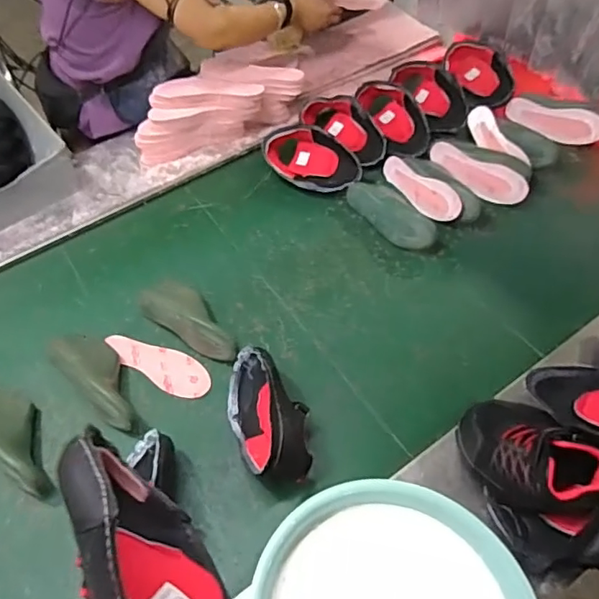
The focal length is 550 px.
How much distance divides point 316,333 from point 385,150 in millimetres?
491

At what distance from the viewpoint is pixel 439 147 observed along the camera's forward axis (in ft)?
4.033

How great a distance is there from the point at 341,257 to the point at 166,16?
2.005ft

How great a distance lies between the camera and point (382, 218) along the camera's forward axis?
1.142 m

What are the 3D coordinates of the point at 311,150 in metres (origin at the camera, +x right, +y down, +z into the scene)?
(0.024, -0.329, 1.212)

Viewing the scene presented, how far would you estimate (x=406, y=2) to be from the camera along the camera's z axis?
1.536 m

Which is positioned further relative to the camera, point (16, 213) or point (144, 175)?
point (144, 175)

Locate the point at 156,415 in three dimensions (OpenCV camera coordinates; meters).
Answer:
(-0.237, 0.191, 0.886)

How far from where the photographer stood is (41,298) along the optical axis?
1.021 m

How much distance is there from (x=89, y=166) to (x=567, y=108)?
1.096 metres

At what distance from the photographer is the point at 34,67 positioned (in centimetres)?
129.4

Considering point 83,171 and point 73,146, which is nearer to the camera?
point 83,171

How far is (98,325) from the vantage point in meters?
0.986

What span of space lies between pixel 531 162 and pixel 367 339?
0.590m

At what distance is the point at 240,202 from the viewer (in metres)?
1.187

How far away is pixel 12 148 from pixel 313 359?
79.2cm

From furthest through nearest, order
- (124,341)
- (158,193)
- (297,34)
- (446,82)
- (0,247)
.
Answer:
(297,34)
(446,82)
(158,193)
(0,247)
(124,341)

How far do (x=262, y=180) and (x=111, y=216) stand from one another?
0.345 meters

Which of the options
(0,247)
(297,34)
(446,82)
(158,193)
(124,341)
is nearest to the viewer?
(124,341)

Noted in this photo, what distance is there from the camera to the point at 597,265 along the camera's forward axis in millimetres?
1056

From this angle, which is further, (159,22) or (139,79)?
(139,79)

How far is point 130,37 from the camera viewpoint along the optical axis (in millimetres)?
1153

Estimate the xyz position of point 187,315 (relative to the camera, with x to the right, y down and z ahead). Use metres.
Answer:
(-0.198, 0.027, 0.946)
